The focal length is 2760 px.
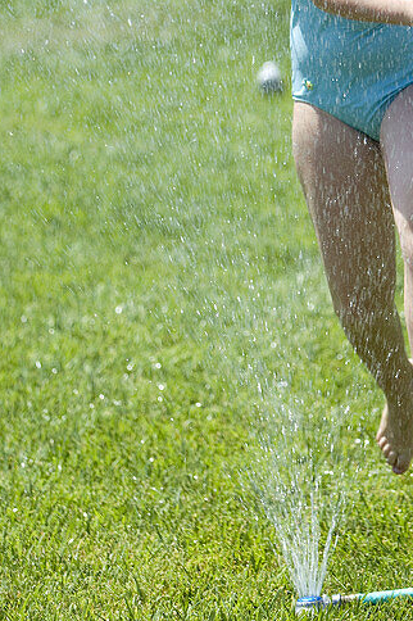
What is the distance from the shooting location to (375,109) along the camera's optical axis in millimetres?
5062

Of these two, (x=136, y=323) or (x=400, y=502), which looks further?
(x=136, y=323)

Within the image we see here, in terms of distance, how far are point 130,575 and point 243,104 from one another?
5.77 meters

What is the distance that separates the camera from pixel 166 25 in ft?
38.7

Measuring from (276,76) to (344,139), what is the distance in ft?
19.7

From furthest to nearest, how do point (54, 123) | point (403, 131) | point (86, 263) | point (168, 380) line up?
point (54, 123) > point (86, 263) > point (168, 380) > point (403, 131)

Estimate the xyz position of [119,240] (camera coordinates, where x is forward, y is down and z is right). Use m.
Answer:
(8.42, -0.21, -0.26)

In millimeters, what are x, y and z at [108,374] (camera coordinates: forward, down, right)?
(6717, 154, -238)

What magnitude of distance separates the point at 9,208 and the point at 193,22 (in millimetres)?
3155

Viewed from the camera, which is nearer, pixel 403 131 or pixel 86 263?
pixel 403 131

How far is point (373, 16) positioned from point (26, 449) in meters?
1.90

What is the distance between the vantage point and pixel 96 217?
8.73 m

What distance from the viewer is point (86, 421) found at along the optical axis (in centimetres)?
623

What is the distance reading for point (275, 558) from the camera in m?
5.13

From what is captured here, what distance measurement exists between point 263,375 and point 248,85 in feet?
15.1

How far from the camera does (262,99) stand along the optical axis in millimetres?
10866

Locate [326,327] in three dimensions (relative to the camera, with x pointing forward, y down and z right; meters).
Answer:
(7.10, 0.04, 0.31)

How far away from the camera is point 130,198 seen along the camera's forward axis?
906 cm

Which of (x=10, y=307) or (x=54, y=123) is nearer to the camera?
(x=10, y=307)

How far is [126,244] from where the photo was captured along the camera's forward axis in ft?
27.4

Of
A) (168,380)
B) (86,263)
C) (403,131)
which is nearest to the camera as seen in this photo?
(403,131)

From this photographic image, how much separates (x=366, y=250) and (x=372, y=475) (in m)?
0.71

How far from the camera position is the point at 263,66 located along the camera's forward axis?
11.5 metres
